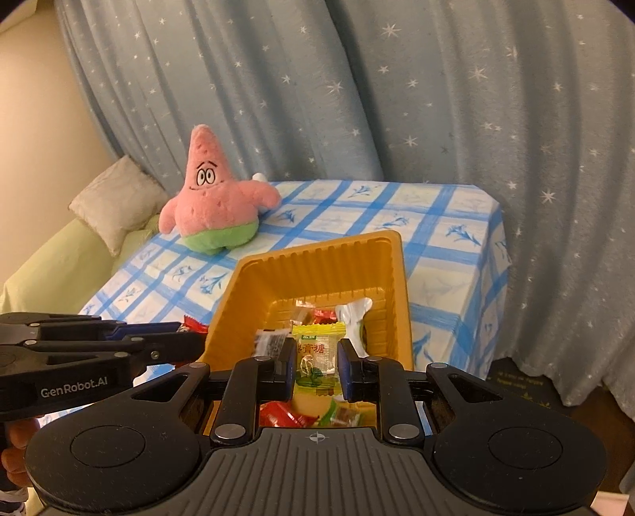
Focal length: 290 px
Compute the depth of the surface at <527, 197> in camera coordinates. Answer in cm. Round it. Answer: 48
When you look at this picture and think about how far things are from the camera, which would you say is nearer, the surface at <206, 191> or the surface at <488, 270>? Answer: surface at <488, 270>
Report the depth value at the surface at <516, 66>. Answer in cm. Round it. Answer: 31
